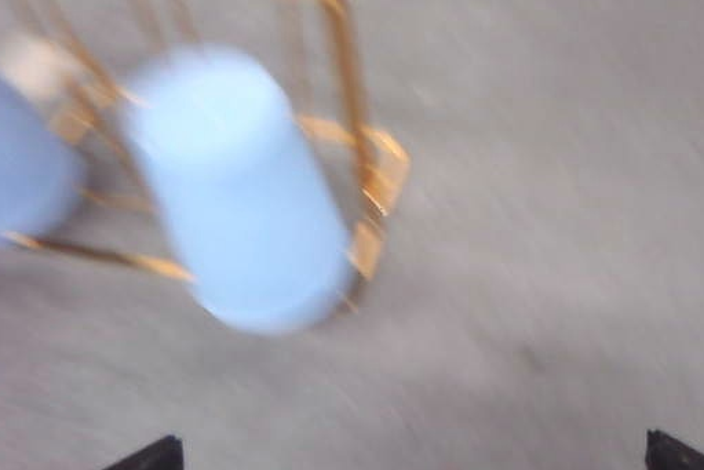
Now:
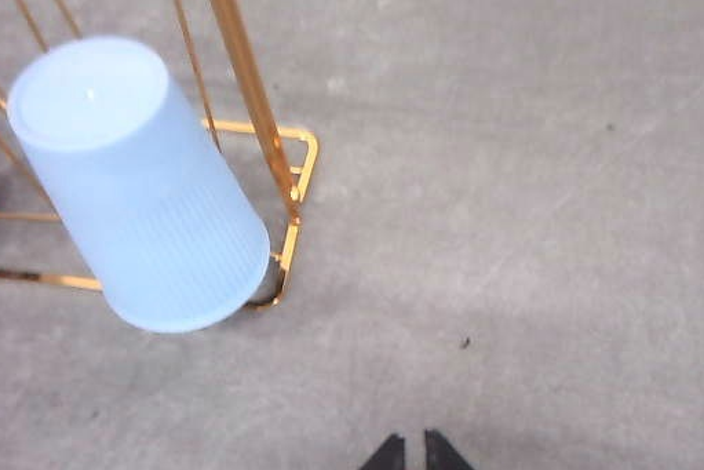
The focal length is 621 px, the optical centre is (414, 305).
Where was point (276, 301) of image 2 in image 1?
[352, 305]
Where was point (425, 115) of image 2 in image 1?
[511, 130]
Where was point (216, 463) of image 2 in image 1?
[282, 456]
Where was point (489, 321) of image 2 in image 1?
[561, 343]
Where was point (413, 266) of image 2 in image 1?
[488, 281]
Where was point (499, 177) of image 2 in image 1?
[582, 197]
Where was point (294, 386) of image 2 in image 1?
[361, 389]
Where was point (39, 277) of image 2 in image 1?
[135, 263]
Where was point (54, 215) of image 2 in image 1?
[154, 206]
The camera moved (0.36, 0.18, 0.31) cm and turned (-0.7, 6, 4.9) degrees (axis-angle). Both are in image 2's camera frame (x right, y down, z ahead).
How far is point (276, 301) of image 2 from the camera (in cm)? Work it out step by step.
Same point in image 1: (352, 305)
Lens distortion: small
With the camera's turn undone = (352, 305) rotated by (0.7, -6, -4.9) degrees = (285, 306)
Disparity in x = 285 − 276 = 9 px, too small to triangulate
Estimated depth ≈ 34.9 cm
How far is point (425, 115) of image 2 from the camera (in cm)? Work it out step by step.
Same point in image 1: (511, 130)
Lens distortion: small
With the camera's turn undone = (511, 130) rotated by (0.7, -6, -4.9) degrees = (430, 119)
Disparity in x = 430 − 425 = 5 px, too small to triangulate
Estimated depth ≈ 41.3 cm
